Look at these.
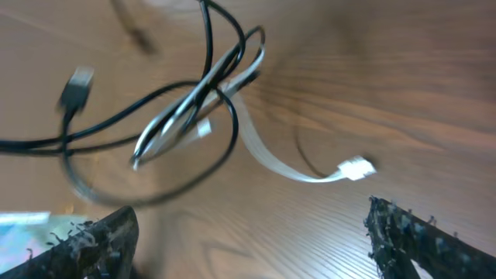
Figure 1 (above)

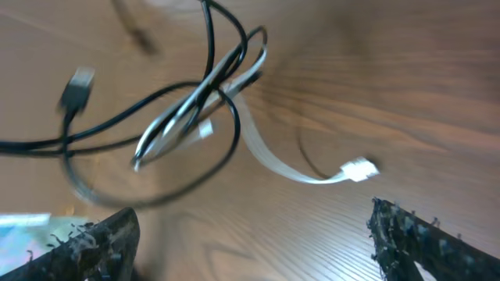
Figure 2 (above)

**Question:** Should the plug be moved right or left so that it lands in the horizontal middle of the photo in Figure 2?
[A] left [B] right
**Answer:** [A] left

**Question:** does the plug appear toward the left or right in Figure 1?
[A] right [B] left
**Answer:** [A] right

